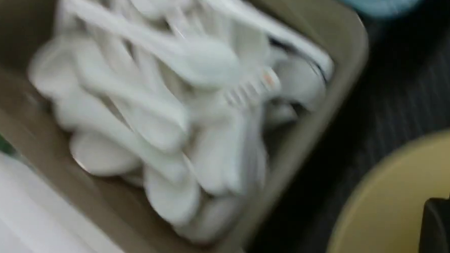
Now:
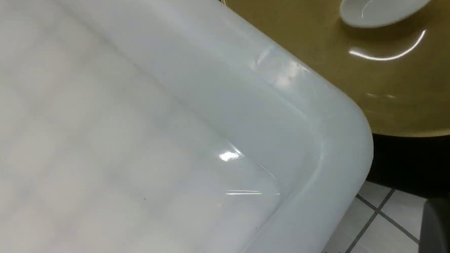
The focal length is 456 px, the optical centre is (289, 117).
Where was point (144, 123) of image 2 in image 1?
out of view
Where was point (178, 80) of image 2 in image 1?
out of view
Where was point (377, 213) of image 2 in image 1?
out of view
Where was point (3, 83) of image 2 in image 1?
out of view
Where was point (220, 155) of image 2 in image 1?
out of view
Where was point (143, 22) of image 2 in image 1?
out of view
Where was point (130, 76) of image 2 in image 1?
out of view
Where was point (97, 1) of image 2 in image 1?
out of view
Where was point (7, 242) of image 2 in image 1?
out of view
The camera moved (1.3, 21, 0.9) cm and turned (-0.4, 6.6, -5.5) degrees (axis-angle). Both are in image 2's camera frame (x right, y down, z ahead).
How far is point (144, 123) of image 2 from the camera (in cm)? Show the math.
Same point in image 1: out of view, so can't triangulate
Depth ≈ 33.6 cm
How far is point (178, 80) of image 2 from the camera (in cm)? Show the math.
Same point in image 1: out of view, so can't triangulate
Depth ≈ 28.3 cm
